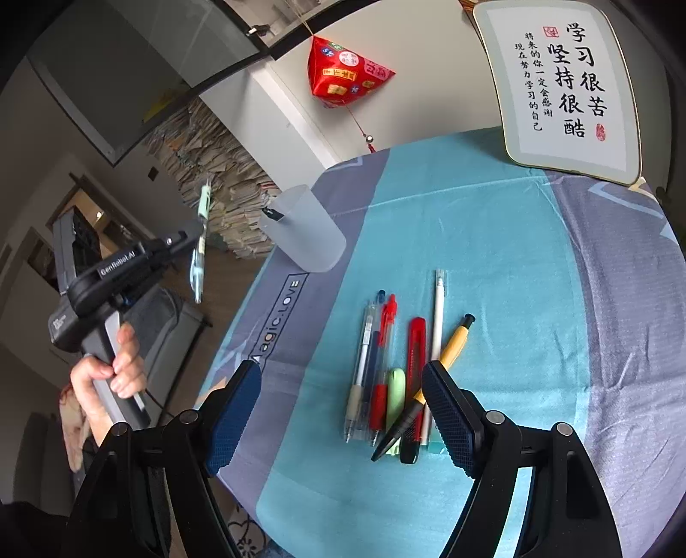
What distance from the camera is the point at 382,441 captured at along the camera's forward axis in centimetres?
16.0

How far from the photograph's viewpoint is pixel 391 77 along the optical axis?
18.37 inches

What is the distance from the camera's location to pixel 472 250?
233 millimetres

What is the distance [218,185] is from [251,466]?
129.7 centimetres

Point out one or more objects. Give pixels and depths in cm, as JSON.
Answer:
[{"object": "blue-and-grey tablecloth", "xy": [515, 279], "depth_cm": 19.1}]

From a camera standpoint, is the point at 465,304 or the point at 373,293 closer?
the point at 465,304

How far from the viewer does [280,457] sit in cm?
21.2

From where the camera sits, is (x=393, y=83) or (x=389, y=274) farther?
(x=393, y=83)

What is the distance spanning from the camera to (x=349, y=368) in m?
0.234

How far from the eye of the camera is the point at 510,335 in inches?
6.69

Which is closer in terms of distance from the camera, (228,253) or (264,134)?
(264,134)

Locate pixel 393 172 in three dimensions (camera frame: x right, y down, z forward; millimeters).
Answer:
(85, -194, 389)

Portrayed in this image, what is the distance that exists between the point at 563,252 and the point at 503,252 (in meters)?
0.061

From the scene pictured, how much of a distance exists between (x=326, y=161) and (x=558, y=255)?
715 mm

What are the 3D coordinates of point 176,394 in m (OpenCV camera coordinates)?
(-1.019, 0.626, 1.319)

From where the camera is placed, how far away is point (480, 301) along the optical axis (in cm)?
20.1

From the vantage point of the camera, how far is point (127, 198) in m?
2.332

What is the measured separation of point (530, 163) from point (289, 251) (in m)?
0.329
